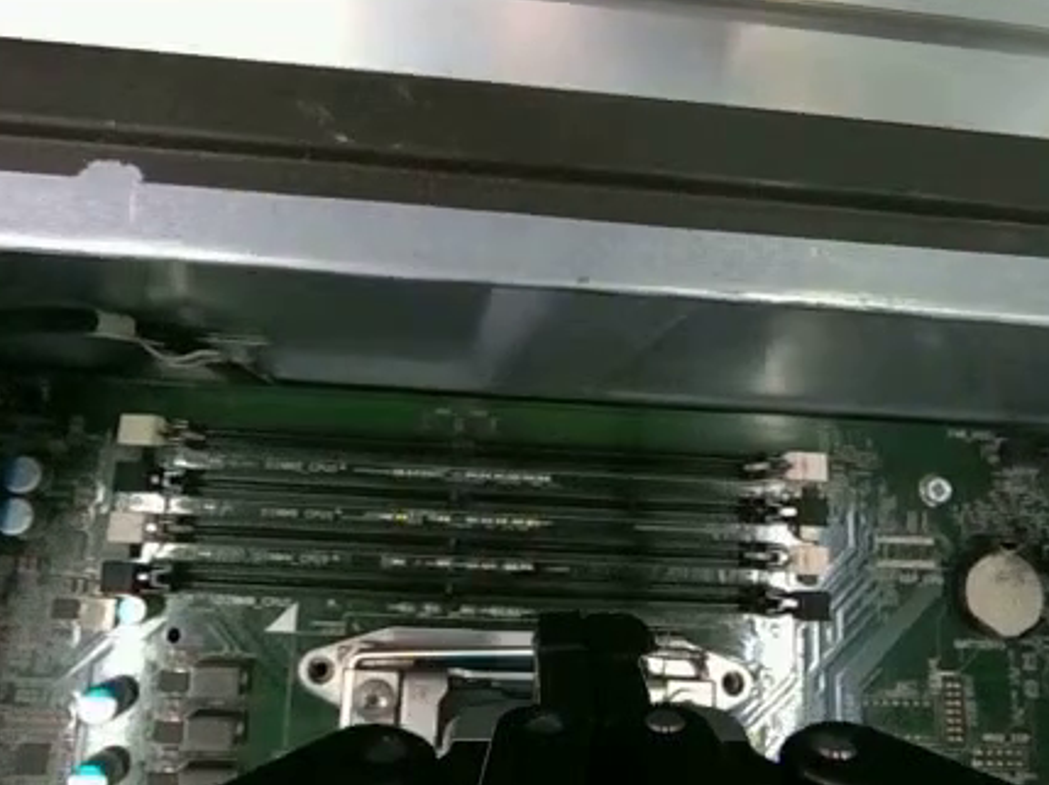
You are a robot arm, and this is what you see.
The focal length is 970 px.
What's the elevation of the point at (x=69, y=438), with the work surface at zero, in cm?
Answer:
2.2 centimeters
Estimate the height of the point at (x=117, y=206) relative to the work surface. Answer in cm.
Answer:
17.1 centimeters
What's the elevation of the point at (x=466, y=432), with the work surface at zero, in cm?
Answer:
2.4 centimeters
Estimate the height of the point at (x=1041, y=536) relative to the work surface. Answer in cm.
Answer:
2.2 centimeters
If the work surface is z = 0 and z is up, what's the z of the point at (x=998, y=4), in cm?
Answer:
0.0 centimeters
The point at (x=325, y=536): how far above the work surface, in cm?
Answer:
2.3 centimeters
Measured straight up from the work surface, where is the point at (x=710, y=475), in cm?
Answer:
2.4 centimeters
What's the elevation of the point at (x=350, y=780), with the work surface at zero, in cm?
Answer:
14.3 centimeters
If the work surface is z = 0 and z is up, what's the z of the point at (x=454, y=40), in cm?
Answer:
0.0 centimeters
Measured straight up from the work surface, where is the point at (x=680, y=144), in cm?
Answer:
17.2 centimeters
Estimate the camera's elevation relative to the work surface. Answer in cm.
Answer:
25.3 centimeters
